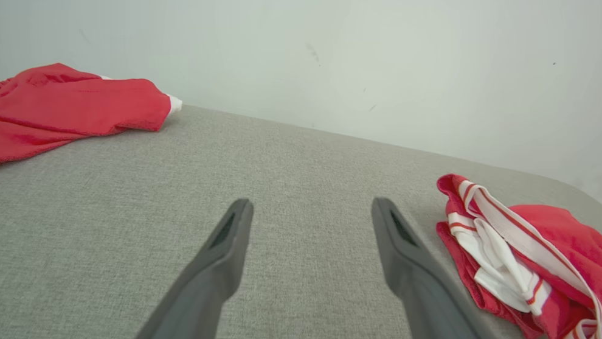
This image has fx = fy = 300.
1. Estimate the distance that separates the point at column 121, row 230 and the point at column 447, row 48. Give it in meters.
0.660 m
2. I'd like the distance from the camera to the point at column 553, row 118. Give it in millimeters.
726 mm
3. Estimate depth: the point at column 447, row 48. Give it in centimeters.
61.3 cm
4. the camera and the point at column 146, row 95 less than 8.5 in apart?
no
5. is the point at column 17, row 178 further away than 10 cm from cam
yes
